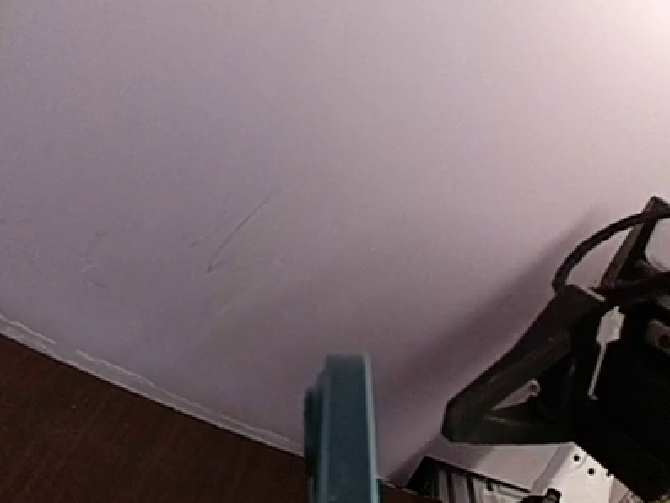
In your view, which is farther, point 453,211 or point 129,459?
point 453,211

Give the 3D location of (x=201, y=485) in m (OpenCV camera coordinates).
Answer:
(-0.133, 0.228, 0.515)

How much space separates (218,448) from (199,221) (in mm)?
248

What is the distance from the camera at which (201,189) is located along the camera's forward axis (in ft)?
2.000

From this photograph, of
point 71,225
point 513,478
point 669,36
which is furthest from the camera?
point 513,478

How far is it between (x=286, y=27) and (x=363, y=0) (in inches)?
3.26

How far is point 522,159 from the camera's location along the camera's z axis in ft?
1.858

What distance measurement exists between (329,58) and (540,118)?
0.224 m

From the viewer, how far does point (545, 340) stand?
18.5 cm

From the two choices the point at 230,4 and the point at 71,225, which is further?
the point at 71,225

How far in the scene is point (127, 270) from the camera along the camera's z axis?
0.645 m

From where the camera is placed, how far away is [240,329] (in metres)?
0.650

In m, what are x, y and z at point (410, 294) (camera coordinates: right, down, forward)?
(0.083, 0.047, 0.619)

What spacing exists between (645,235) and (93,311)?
24.60 inches

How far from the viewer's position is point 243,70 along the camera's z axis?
569mm

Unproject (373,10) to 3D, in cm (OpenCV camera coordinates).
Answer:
(3.8, -24.3, 53.9)

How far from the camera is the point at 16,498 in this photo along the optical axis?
406 mm

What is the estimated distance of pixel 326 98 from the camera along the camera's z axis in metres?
0.570

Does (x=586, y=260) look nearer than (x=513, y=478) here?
Yes

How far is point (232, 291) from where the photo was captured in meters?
0.639

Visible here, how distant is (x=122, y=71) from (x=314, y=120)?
22.2 centimetres

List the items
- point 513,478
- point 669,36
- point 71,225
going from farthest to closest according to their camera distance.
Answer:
point 513,478, point 71,225, point 669,36

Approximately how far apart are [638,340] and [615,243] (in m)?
0.419
